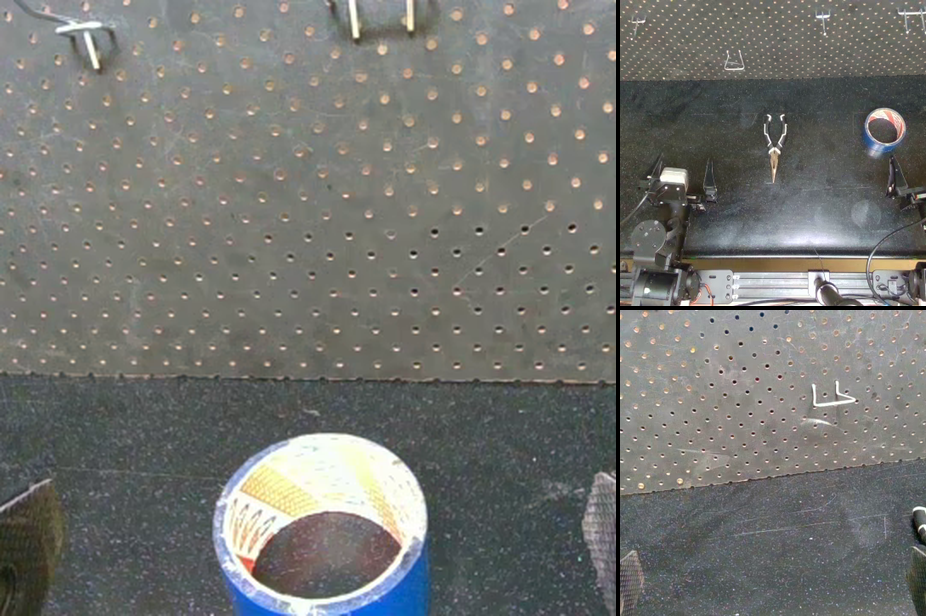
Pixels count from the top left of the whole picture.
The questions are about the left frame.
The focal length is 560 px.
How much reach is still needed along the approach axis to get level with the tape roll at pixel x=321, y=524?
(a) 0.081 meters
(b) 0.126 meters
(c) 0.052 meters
b
